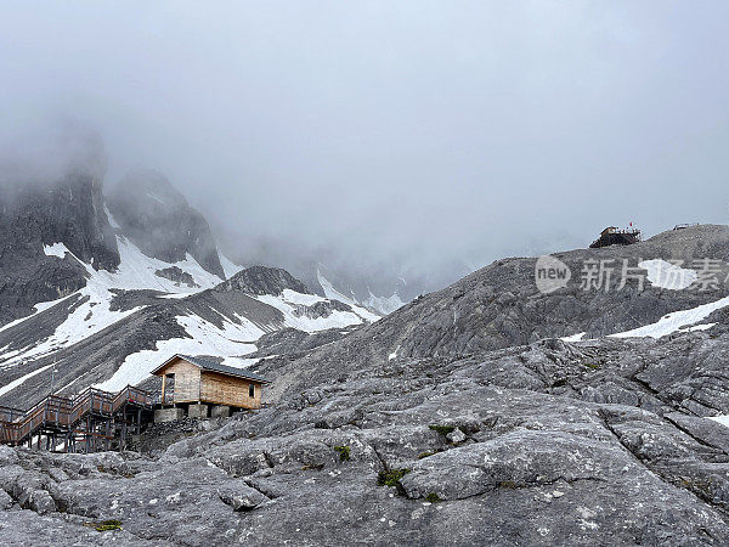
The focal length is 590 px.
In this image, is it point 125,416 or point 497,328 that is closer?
point 125,416

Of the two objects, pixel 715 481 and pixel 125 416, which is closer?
pixel 715 481

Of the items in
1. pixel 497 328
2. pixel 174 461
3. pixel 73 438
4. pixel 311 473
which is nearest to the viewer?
pixel 311 473

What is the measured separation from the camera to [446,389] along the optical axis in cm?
2543

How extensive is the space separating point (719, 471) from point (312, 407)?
1619 centimetres

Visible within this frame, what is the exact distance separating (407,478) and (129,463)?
30.7 ft

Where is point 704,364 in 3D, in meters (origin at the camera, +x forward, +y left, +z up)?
(31.67, -17.30, -4.65)

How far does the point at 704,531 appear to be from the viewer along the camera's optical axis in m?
11.9

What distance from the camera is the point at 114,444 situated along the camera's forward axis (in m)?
41.6

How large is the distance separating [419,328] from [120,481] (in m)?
64.8

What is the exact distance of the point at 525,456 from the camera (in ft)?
47.2

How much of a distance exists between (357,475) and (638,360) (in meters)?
24.6

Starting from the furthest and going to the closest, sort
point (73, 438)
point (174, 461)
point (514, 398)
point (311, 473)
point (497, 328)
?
point (497, 328)
point (73, 438)
point (514, 398)
point (174, 461)
point (311, 473)

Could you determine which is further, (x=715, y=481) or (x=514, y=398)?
(x=514, y=398)

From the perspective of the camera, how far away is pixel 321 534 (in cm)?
1232

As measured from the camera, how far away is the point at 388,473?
14950mm

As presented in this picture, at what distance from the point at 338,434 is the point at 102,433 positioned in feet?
100

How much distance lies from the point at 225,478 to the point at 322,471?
2740mm

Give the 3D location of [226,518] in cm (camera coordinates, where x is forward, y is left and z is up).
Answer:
(1311, 312, -554)

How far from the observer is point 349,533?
12315 millimetres

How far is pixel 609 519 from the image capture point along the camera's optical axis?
12.2 meters

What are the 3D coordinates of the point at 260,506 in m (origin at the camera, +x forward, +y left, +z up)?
(13.61, 2.44, -5.44)

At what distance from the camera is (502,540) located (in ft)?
38.6
